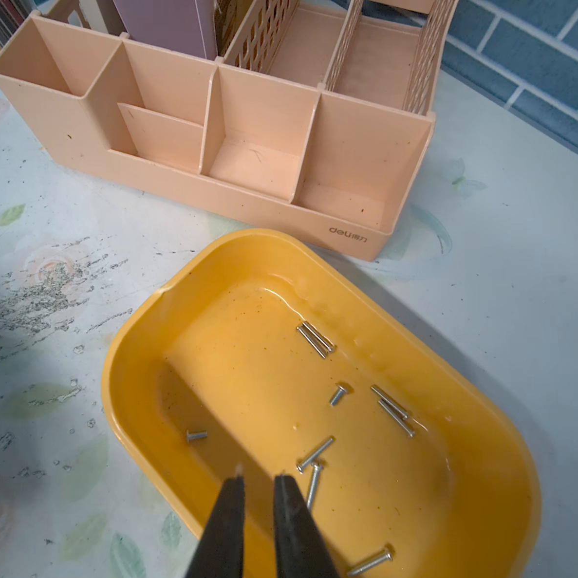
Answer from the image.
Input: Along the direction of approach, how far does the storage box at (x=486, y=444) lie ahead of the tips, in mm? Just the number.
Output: 89
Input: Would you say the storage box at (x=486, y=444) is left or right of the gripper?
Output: right
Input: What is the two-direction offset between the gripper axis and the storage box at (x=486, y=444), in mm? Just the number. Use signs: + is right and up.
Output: 149, -81
